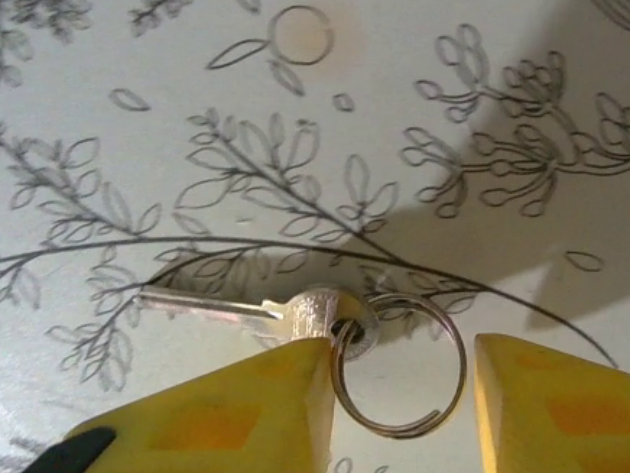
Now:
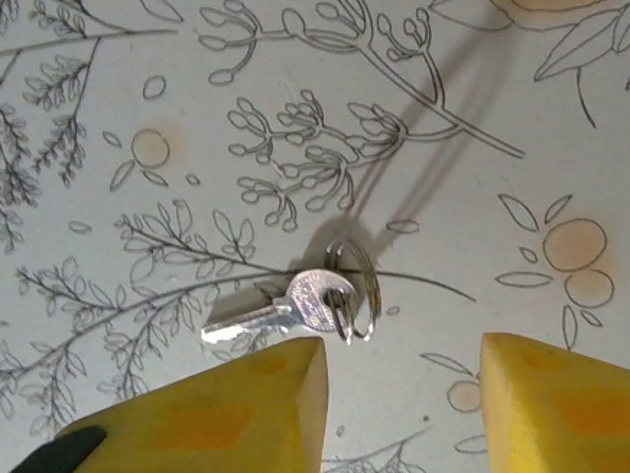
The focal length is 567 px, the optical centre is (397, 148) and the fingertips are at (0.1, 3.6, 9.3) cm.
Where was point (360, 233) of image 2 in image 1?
[530, 251]
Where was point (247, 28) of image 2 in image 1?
out of view
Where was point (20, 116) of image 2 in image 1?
out of view
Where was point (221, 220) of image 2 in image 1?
[357, 171]
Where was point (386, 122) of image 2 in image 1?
out of view
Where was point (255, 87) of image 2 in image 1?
[494, 19]
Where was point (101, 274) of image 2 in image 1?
[134, 179]
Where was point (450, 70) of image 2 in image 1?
out of view
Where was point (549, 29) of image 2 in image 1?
out of view
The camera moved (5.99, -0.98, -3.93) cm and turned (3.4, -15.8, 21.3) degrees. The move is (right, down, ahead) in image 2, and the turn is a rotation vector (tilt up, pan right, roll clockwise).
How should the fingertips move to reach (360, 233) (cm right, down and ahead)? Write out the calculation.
Same point in image 1: (530, 251)
Lens distortion: small
With the camera's turn undone = (530, 251) rotated by (-3.4, 15.8, -21.3) degrees = (751, 206)
Parallax in x = 751 - 360 = 391 px
Pixels from centre = 751 - 397 = 354 px
Depth = (focal length * move right - pixels from centre * move ahead) / parallax = (567 * 5.99 - 354 * (-3.93)) / 391 = (3396.33 - (-1391.22)) / 391 = 4787.55 / 391 = 12.2 cm
Right of the camera = (x - centre x) * depth / focal length = (360 - 397) * 12.2 / 567 = -0.8 cm
Down from the camera = (y - centre y) * depth / focal length = (233 - 148) * 12.2 / 567 = 1.8 cm
From the fingertips = (right, down, depth) - fingertips = (-0.8, 1.8, 12.2) - (0.1, 3.6, 9.3) = (-0.9, -1.8, 2.9) cm
Between the fingers? no
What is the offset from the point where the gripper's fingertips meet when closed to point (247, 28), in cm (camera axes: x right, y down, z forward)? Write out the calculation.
Same point in image 1: out of view, so can't triangulate
Depth by eye ≈ 11.7 cm
Right of the camera = (x - centre x) * depth / focal length = (247 - 397) * 11.7 / 567 = -3.1 cm
Down from the camera = (y - centre y) * depth / focal length = (28 - 148) * 11.7 / 567 = -2.5 cm
From the fingertips = (right, down, depth) - fingertips = (-3.1, -2.5, 11.7) - (0.1, 3.6, 9.3) = (-3.2, -6.1, 2.4) cm
Between the fingers? no
